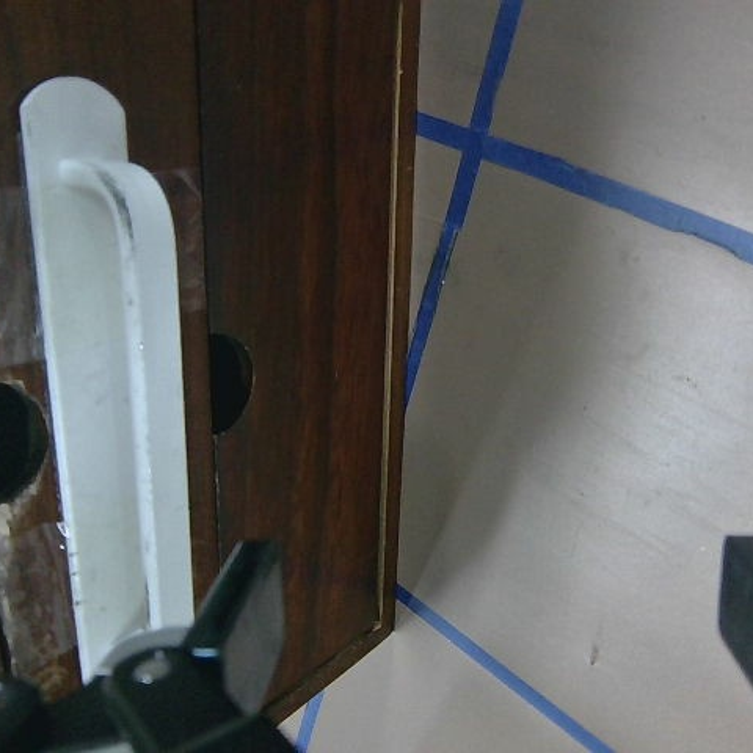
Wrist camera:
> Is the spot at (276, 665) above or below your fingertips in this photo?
below
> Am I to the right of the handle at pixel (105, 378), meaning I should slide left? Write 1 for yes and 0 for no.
1
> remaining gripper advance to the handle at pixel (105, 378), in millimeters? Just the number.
63
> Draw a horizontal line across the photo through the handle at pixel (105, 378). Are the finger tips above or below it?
below
